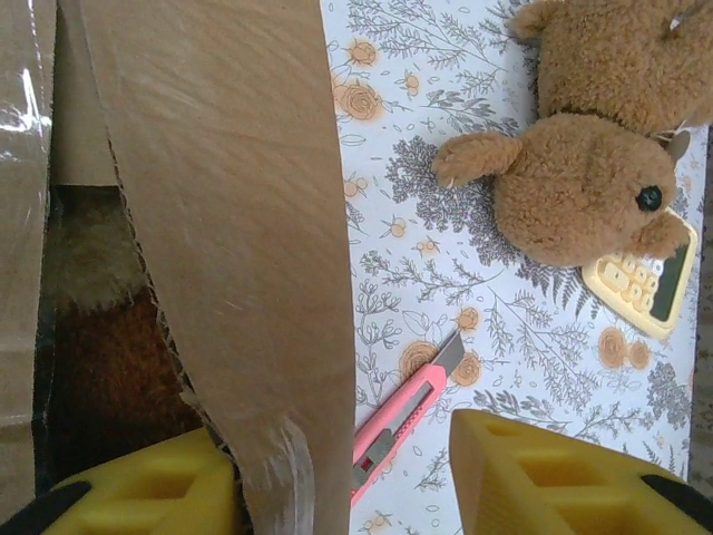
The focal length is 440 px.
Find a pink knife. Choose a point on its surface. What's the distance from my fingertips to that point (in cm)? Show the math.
Where the fingertips would meet: at (365, 432), depth ≈ 9.3 cm
Pink knife: at (398, 418), depth ≈ 31.0 cm
Ahead = object depth − fingertip depth = 31.0 − 9.3 = 21.7 cm
Right of the fingertips ≈ 2.6 cm
Down from the fingertips ≈ 7.2 cm
Total distance = √(ahead² + right² + down²) = √(21.7² + 2.6² + 7.2²) = 23.0 cm
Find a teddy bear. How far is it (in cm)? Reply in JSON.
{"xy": [591, 166], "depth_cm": 29.0}
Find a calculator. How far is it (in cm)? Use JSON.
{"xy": [645, 279], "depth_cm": 41.4}
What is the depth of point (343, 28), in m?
0.32
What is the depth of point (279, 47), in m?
0.06
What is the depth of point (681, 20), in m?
0.31
